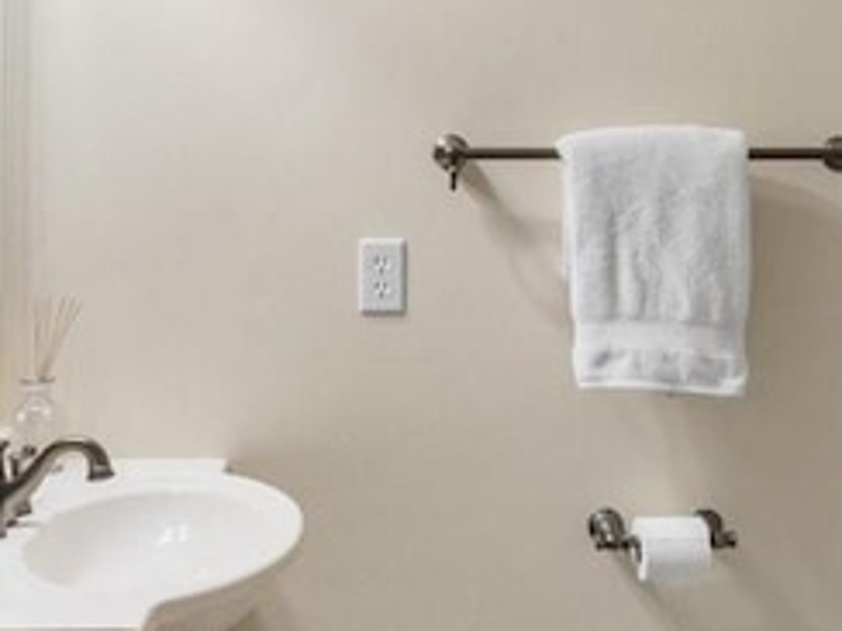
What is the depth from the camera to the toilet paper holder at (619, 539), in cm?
177.6
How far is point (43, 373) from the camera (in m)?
1.802
